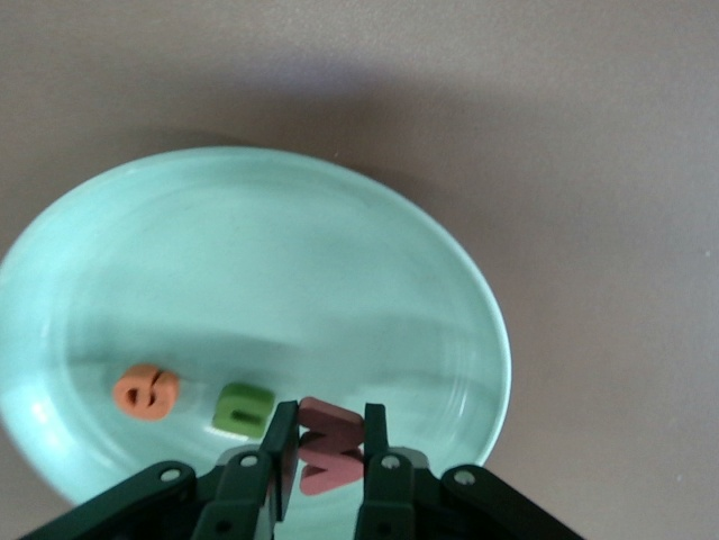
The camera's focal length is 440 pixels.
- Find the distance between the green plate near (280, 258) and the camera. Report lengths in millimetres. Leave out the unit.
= 169
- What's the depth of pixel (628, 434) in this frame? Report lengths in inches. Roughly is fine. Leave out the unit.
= 9
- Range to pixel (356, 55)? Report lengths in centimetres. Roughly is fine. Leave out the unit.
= 14
